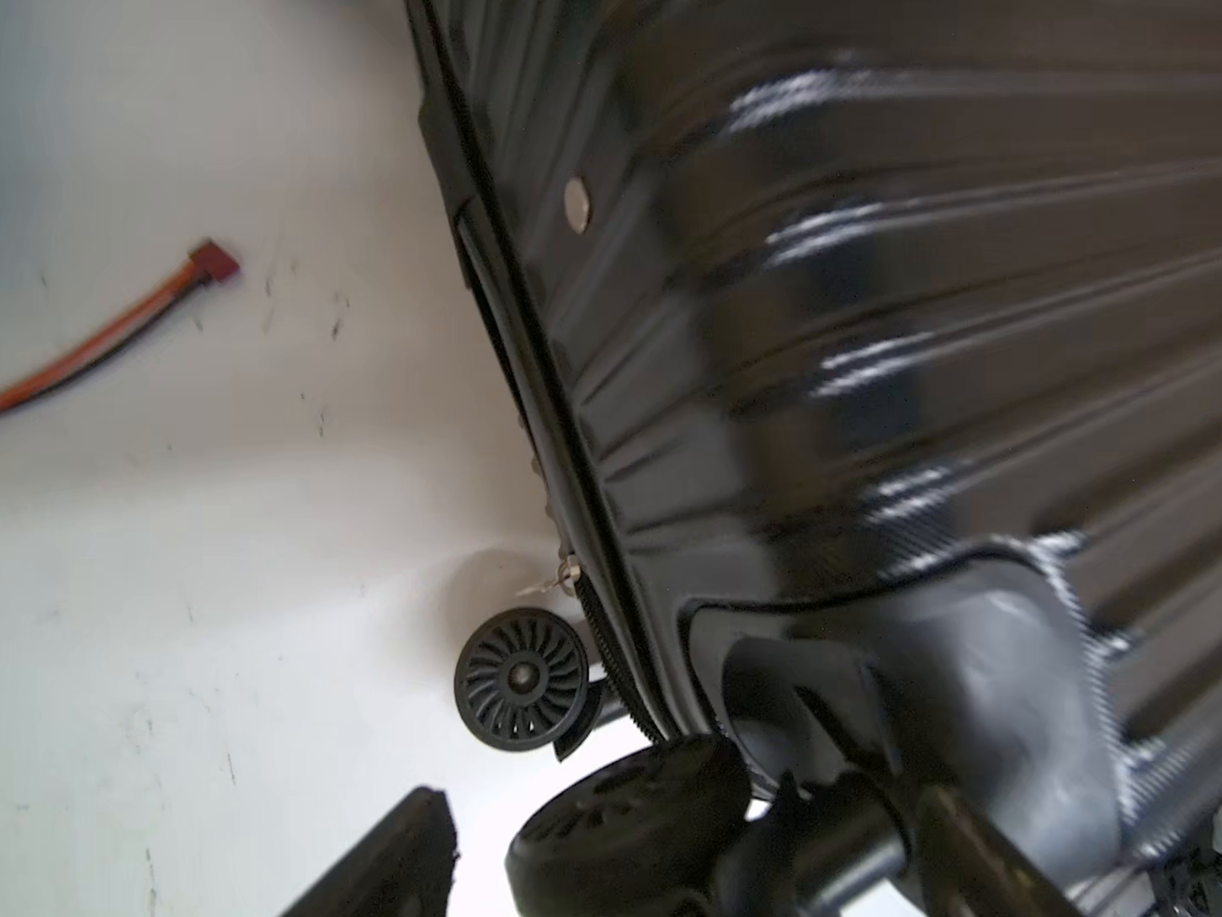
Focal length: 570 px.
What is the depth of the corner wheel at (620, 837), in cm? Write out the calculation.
Actual size ≈ 4.6 cm
Endpoints: (510, 887), (745, 781)
Size in pixels = √((745 − 510)² + (887 − 781)²) = 258 px
Distance = focal length × actual size / size in pixels = 570 × 4.6 / 258 = 10.2 cm
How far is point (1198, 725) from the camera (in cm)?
11.2
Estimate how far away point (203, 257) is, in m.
0.227
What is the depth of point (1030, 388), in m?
0.100
